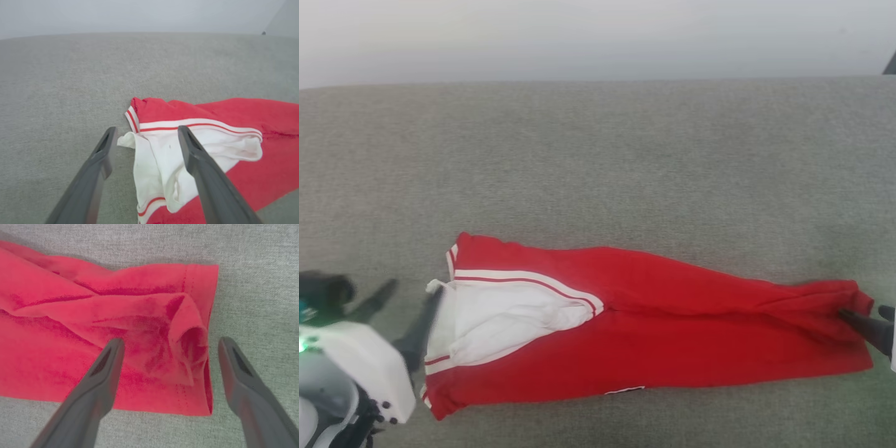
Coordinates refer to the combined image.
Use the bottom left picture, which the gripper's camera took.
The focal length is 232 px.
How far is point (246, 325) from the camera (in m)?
0.140
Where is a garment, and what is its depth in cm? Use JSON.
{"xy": [4, 332], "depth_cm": 16.8}
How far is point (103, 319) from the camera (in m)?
0.136
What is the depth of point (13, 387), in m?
0.171
